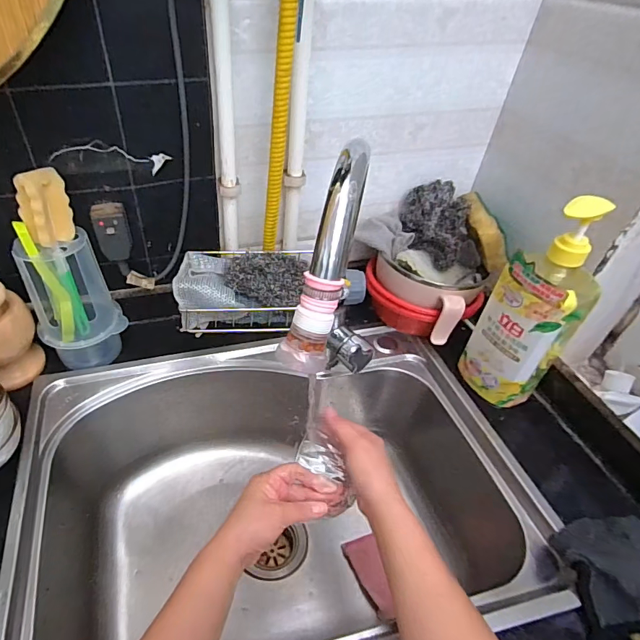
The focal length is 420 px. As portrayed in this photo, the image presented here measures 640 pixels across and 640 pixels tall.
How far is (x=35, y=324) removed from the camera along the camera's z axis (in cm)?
53.0

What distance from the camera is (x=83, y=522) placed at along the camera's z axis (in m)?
0.50

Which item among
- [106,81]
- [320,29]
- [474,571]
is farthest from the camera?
[474,571]

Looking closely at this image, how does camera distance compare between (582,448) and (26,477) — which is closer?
(26,477)

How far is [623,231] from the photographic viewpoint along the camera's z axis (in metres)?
0.53

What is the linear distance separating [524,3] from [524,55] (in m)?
0.06

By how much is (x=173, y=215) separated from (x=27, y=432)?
342mm

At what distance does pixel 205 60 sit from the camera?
0.49 meters

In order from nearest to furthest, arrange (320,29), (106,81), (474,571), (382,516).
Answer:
(382,516)
(106,81)
(320,29)
(474,571)

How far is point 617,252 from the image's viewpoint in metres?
0.56

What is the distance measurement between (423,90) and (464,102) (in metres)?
0.07

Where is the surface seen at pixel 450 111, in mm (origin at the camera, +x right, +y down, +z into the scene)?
(171, -283, 648)

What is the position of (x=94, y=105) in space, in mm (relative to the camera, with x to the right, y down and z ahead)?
(-263, -244, 477)

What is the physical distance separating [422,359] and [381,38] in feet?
1.36

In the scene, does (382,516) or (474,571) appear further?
(474,571)

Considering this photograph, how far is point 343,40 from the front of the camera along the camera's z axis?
0.53 meters

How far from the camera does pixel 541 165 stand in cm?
61.0

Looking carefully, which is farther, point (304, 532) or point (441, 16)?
point (304, 532)

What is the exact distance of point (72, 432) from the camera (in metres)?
0.49

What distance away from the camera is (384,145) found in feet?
2.09

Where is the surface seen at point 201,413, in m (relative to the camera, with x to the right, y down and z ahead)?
(-0.198, 0.156, 0.658)

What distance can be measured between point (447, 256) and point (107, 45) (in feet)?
1.67

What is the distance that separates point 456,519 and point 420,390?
0.18 m
